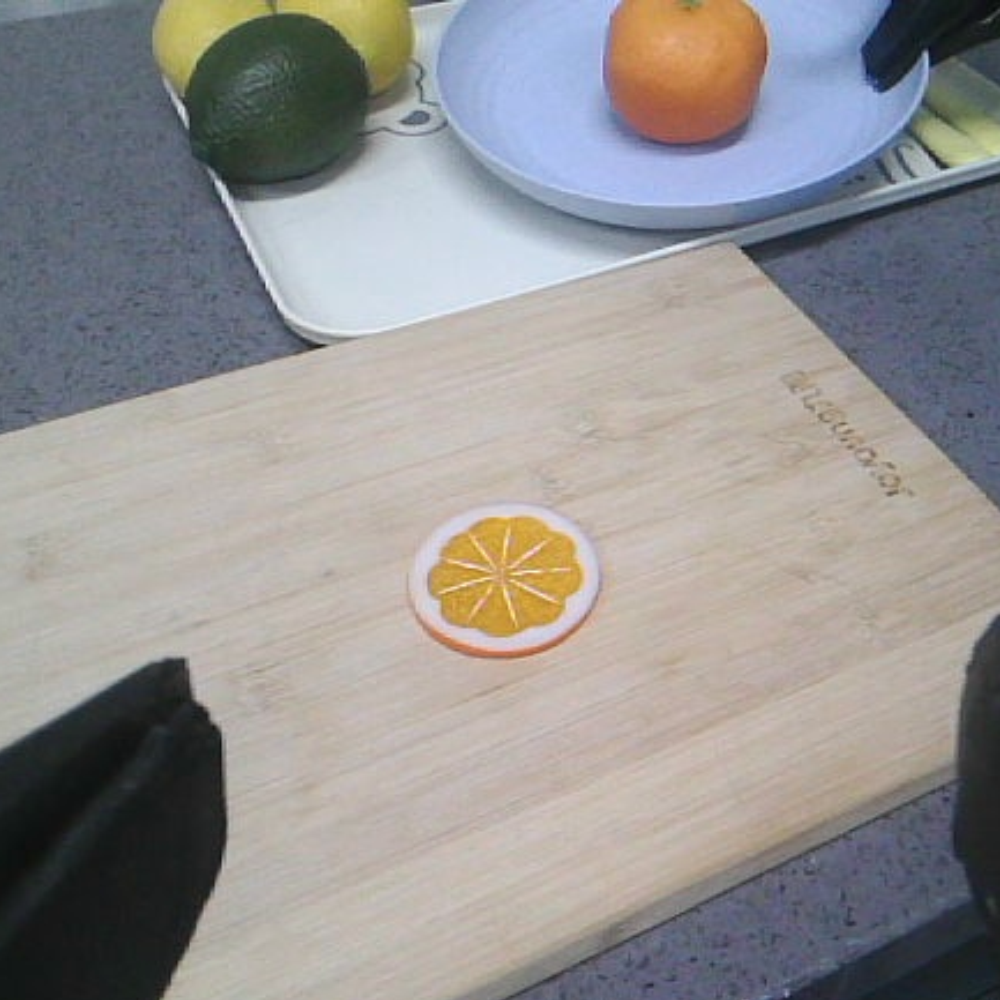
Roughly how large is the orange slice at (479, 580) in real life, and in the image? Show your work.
Actual size ≈ 5.7 cm
Edge pixels: (409, 580), (599, 580)
Apparent size = 599 − 409 = 190 px
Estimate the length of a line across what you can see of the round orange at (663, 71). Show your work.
Actual size ≈ 7.1 cm
Edge pixels: (603, 71), (763, 71)
Apparent size = 763 − 603 = 160 px
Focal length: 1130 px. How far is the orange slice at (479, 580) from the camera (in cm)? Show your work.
Depth = focal length × actual size ÷ apparent size = 1130 × 5.7 ÷ 190 = 33.9 cm
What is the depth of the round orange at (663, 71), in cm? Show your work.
Depth = focal length × actual size ÷ apparent size = 1130 × 7.1 ÷ 160 = 50.1 cm
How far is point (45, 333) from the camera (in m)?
0.443
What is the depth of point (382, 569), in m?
0.345
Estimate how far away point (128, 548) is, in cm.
34.7
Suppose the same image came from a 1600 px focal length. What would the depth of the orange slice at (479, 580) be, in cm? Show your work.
Depth = focal length × actual size ÷ apparent size = 1600 × 5.7 ÷ 190 = 48.0 cm
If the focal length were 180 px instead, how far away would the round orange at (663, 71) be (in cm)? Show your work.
Depth = focal length × actual size ÷ apparent size = 180 × 7.1 ÷ 160 = 8.0 cm
